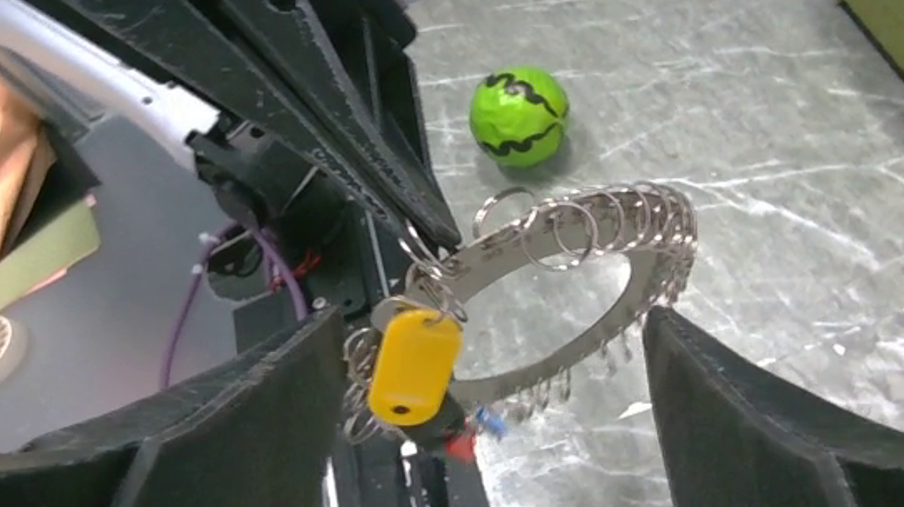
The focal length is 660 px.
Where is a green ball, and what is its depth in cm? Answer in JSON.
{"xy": [521, 115], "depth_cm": 50.7}
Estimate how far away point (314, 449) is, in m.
0.129
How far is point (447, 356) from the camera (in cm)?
20.0
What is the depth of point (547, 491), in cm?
42.8
